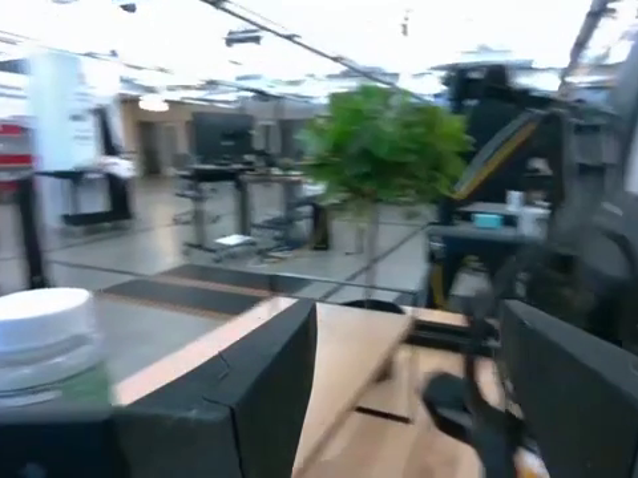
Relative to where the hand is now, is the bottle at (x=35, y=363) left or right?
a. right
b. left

b

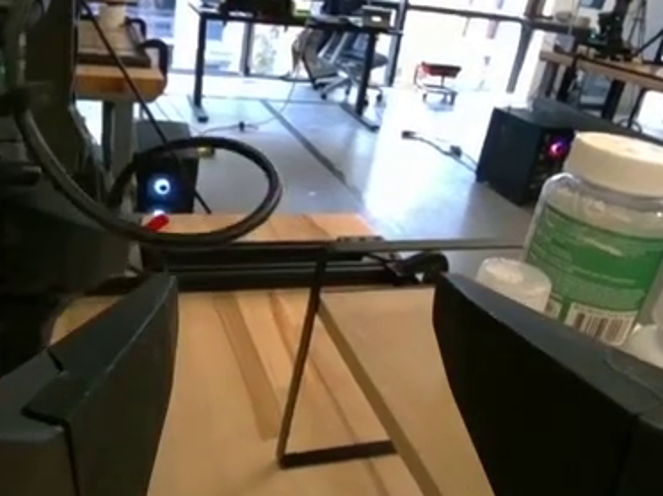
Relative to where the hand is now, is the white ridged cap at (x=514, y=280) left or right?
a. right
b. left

a

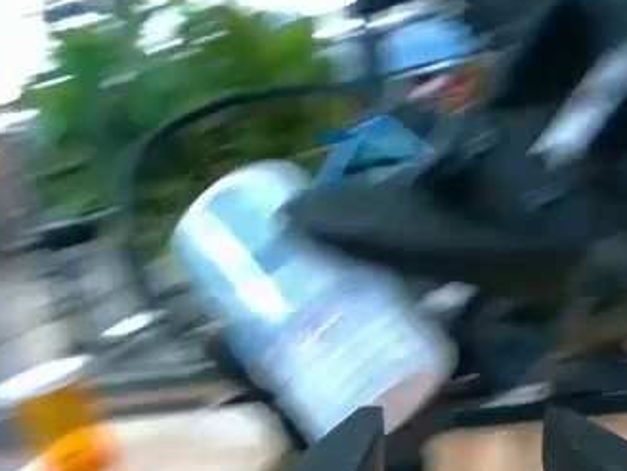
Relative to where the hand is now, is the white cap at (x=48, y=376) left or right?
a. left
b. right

a

